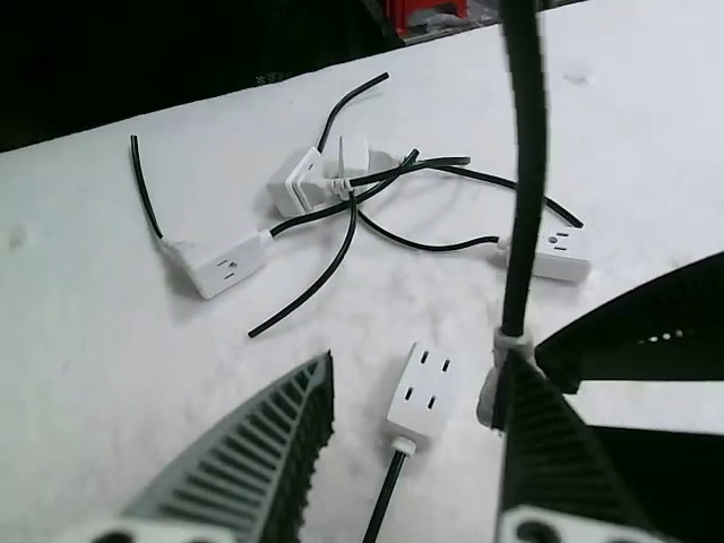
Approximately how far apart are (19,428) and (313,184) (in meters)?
0.205

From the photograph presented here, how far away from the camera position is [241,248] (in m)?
0.296

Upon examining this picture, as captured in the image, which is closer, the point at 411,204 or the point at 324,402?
the point at 324,402

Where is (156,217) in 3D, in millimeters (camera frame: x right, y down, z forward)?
(-128, -31, 339)

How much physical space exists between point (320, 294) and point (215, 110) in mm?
197

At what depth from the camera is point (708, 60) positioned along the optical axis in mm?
389

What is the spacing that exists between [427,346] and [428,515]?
0.077 metres

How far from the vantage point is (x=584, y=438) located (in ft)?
0.306

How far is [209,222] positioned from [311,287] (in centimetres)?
9.1

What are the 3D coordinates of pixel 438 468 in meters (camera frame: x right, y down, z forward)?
(0.040, 0.094, 0.237)

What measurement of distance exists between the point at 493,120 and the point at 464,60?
7.2 centimetres

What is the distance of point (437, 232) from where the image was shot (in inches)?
12.21

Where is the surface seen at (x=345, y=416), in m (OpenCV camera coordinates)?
(-0.003, 0.074, 0.252)

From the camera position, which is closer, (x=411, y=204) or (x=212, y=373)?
(x=212, y=373)

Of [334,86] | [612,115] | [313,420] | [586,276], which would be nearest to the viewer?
[313,420]

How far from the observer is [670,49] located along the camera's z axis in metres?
0.399

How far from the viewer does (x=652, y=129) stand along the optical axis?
1.146 feet

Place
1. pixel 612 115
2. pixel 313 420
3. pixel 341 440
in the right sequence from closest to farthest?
pixel 313 420 < pixel 341 440 < pixel 612 115

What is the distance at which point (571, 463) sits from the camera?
88 millimetres

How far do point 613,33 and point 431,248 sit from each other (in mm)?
262

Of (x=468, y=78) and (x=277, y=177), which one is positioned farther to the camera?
(x=468, y=78)

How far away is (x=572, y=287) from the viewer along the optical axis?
287 millimetres

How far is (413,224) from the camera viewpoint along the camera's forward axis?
0.314 metres
